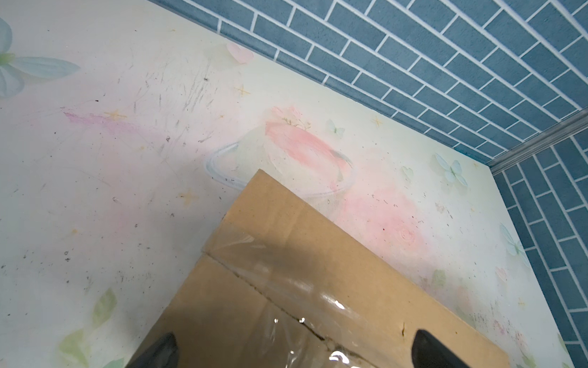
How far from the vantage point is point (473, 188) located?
0.66m

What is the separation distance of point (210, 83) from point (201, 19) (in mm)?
177

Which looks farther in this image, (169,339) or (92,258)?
(92,258)

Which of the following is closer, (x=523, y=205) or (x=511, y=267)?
(x=511, y=267)

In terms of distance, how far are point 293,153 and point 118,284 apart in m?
0.29

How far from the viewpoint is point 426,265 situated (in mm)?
435

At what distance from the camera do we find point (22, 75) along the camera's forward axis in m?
0.29

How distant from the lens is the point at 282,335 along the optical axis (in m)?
0.13

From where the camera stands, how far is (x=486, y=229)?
1.933 ft

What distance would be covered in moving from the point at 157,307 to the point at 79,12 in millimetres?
416

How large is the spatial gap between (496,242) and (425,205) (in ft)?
0.79

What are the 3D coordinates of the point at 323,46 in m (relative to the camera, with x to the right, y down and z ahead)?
(0.061, -0.272, 0.536)

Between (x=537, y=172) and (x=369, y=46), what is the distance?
630 millimetres

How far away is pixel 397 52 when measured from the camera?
53.8 centimetres

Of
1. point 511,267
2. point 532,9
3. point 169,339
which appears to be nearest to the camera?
point 169,339

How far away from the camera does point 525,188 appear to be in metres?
0.72

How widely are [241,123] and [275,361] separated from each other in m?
0.34

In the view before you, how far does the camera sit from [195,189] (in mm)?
314

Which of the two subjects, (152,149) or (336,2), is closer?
(152,149)

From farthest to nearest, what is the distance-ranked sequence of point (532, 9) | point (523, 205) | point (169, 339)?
point (523, 205) > point (532, 9) > point (169, 339)

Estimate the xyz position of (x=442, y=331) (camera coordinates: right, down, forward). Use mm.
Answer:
(117, 109, 181)

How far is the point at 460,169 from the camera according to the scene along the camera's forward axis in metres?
0.67

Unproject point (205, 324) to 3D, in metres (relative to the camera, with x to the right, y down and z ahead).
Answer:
(-0.047, 0.069, 0.121)
